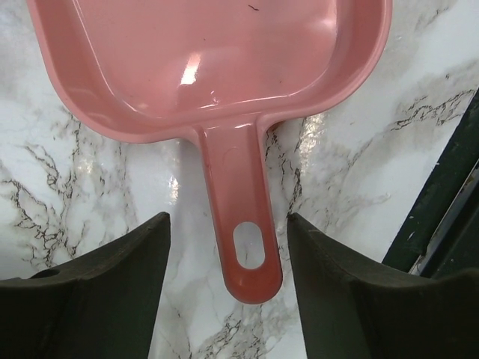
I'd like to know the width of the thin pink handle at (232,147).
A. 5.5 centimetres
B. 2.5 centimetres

B.

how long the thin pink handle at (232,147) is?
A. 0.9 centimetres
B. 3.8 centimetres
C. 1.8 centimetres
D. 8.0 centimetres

D.

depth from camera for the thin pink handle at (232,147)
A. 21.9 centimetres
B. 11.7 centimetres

B.

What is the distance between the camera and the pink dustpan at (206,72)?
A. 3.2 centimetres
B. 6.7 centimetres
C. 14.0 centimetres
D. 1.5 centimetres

C.

